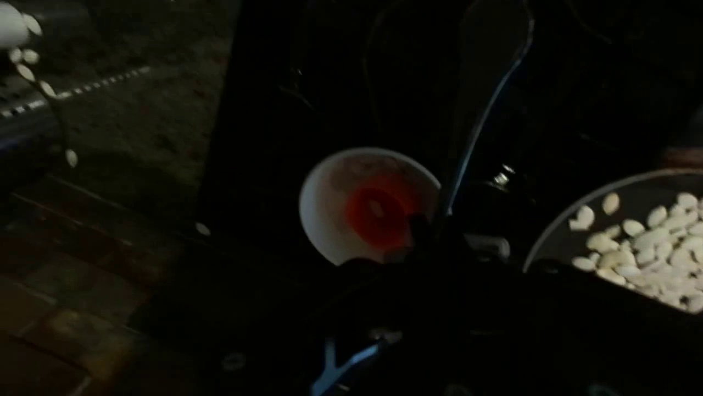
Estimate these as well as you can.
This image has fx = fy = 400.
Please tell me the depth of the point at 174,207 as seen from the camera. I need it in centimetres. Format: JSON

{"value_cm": 48.4}

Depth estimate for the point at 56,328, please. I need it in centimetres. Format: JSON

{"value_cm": 36.1}

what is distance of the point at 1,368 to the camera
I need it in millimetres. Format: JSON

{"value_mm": 324}

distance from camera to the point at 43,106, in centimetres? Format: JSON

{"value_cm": 44.4}

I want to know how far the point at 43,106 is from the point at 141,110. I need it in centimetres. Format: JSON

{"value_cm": 11.5}

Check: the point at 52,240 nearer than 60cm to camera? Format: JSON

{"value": true}

